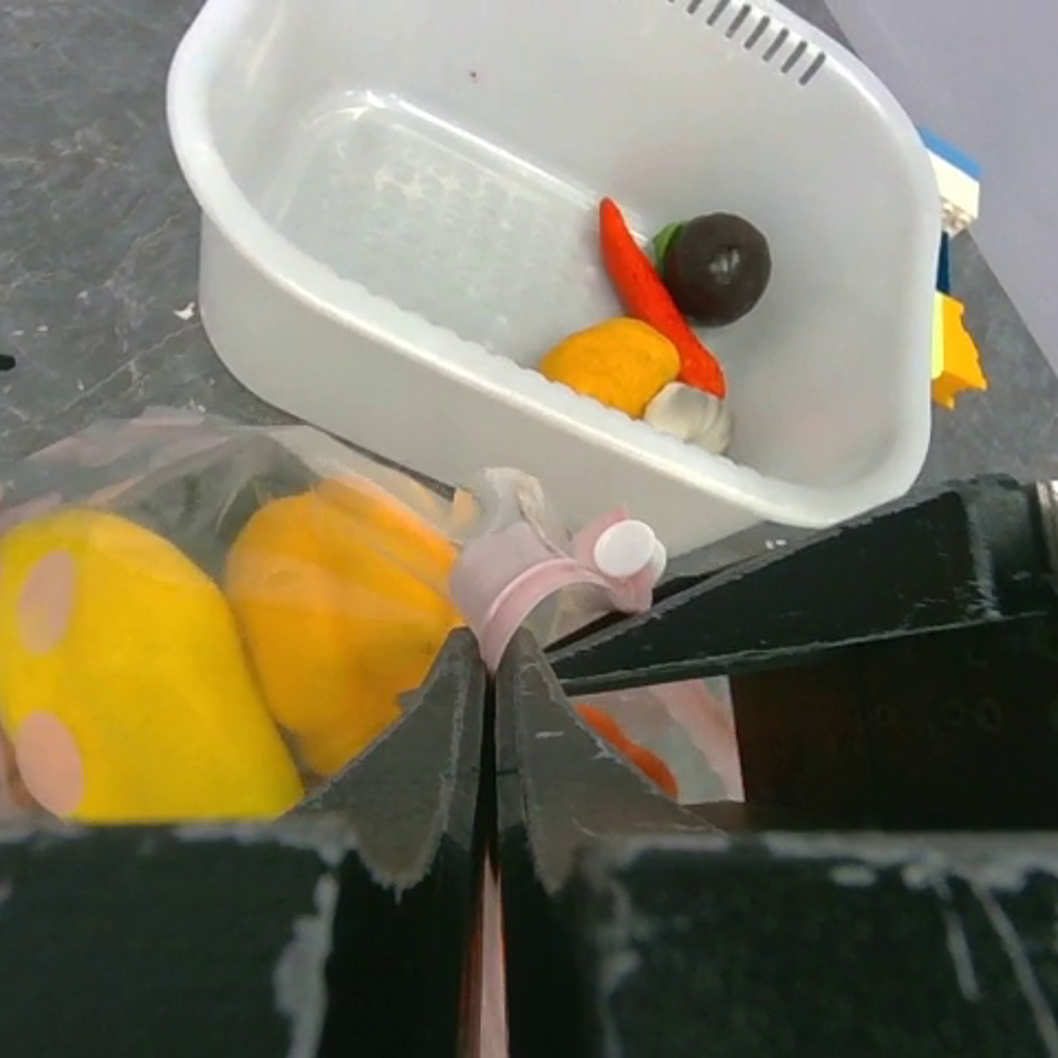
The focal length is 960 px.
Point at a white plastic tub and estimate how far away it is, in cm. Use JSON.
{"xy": [408, 133], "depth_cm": 54.8}
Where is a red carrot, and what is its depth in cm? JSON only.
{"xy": [649, 303], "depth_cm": 54.6}
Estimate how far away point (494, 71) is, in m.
0.54
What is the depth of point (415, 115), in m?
0.55
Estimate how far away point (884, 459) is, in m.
0.40
